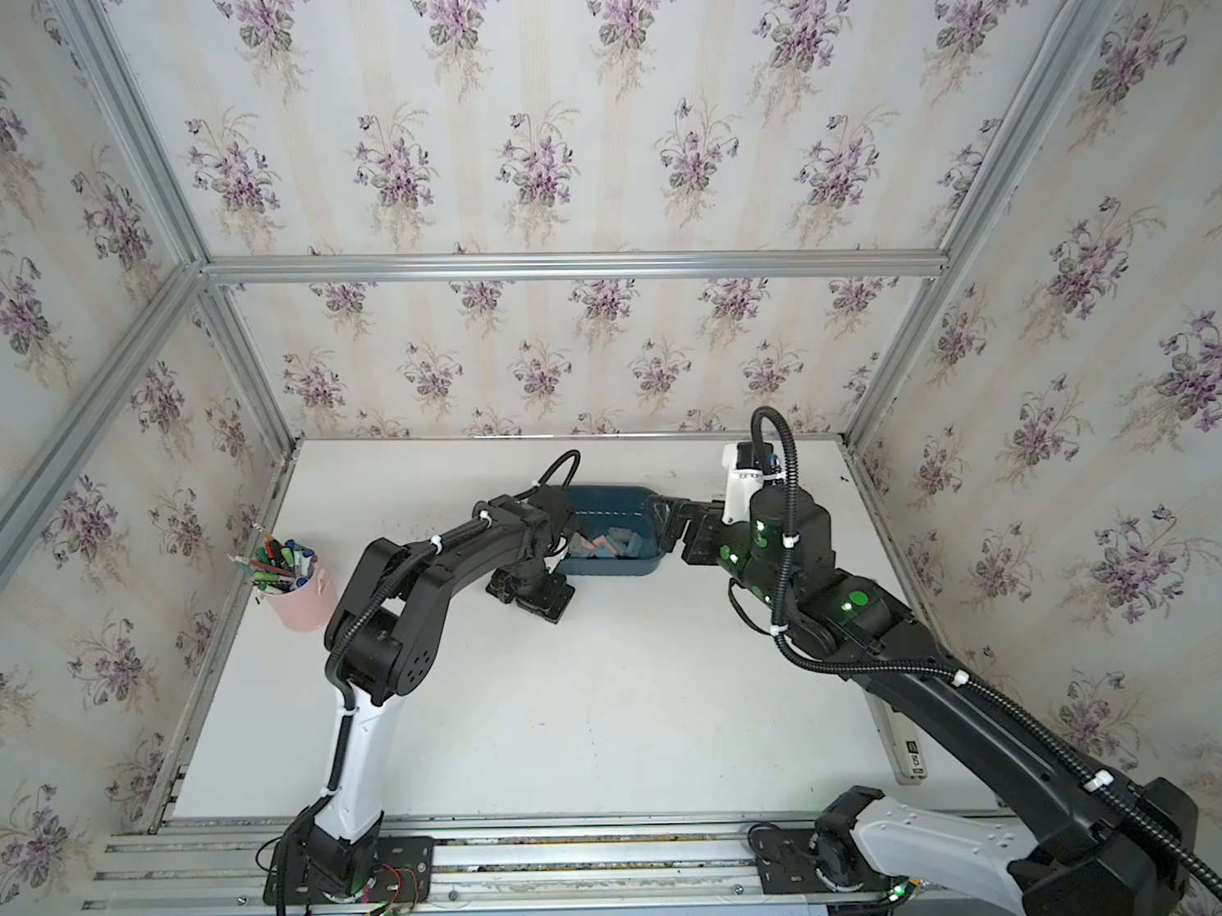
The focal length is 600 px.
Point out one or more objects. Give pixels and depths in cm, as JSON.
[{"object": "coloured pens in cup", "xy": [278, 566], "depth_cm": 90.2}, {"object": "aluminium mounting rail", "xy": [199, 867], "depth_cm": 75.1}]
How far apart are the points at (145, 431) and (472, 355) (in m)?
0.53
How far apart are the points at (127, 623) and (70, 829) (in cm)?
24.4
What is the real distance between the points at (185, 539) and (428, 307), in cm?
54.6
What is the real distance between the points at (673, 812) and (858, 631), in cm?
42.3
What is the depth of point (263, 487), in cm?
117.9
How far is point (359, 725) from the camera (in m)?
0.58
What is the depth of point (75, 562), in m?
0.73
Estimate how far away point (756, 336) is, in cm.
110.6
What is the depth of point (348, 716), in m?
0.57
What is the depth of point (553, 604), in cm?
87.0
